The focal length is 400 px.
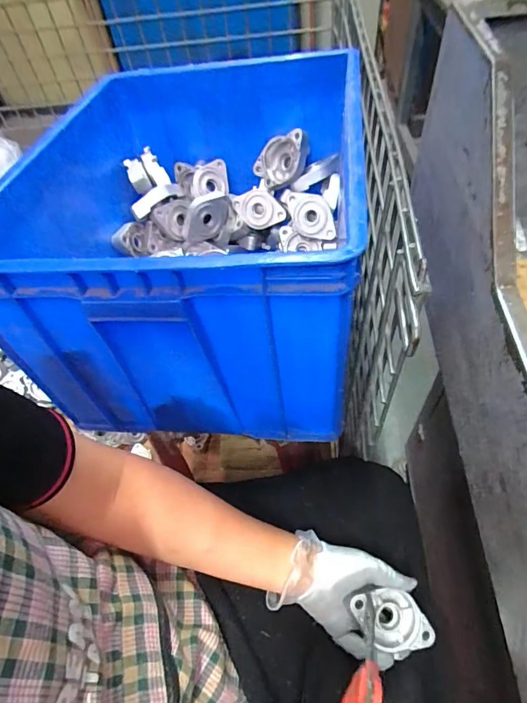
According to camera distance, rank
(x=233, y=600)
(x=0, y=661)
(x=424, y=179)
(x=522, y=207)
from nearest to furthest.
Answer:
(x=0, y=661) → (x=233, y=600) → (x=424, y=179) → (x=522, y=207)

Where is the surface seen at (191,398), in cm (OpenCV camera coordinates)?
(-9.2, 6.4, 51.5)

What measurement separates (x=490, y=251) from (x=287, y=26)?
3.113 feet

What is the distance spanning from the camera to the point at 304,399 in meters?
0.493

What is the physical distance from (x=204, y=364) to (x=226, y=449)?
63.7 cm

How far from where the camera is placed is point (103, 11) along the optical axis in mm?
1042

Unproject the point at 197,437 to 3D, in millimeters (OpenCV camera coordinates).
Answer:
(-177, 240, 1075)

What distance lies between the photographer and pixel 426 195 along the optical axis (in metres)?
0.528

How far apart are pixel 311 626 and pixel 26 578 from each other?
1.061 feet

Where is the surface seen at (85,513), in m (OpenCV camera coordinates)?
(-0.152, 0.140, 0.331)

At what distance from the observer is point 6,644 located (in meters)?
0.189

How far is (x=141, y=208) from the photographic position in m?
0.720

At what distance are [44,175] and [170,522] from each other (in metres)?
0.502

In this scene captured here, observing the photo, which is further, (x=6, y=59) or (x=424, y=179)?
(x=6, y=59)

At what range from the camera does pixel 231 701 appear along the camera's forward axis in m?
0.336

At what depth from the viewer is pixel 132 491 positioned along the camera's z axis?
13.98 inches

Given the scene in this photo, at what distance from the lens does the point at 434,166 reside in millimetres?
494

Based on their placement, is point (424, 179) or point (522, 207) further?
point (522, 207)

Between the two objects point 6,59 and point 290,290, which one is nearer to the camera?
point 290,290

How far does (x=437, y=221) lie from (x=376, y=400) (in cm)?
21.9

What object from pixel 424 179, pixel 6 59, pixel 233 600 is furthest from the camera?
pixel 6 59

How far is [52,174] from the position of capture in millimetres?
603

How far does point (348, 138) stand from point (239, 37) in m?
0.757
